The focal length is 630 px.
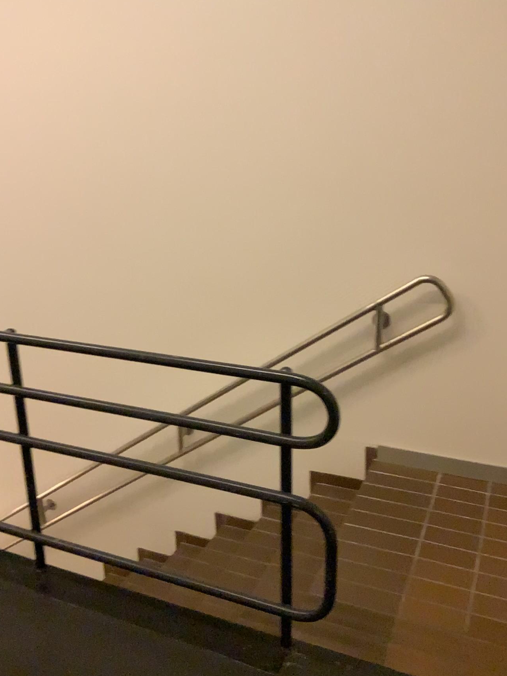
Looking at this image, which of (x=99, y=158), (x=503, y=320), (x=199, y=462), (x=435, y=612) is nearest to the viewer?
(x=435, y=612)

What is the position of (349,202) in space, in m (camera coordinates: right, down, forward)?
(0.41, -0.57, 2.63)

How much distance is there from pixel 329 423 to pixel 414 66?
4.54ft

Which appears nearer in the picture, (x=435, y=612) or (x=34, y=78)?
(x=435, y=612)

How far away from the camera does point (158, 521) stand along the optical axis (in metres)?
3.69

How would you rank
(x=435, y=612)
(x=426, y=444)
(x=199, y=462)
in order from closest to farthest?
(x=435, y=612), (x=426, y=444), (x=199, y=462)

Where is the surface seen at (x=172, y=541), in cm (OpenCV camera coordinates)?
(-47, 118, 369)

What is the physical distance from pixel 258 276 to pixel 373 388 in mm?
736

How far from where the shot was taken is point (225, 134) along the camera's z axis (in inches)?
109

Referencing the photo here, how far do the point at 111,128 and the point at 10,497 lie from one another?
2471mm

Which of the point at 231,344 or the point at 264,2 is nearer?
the point at 264,2

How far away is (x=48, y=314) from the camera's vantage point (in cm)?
353

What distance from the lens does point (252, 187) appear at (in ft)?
9.16

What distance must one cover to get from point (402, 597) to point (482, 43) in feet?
6.39

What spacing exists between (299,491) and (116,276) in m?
1.43

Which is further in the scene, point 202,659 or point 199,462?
point 199,462

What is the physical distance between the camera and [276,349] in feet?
9.85

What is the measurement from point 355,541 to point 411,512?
296 mm

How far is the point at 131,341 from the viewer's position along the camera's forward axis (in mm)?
3348

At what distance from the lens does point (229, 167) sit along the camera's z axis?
2.81 m

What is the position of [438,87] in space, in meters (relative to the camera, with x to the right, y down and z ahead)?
(0.70, -0.94, 2.35)

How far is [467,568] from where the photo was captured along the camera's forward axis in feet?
7.25

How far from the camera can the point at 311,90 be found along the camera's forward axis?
2.55m
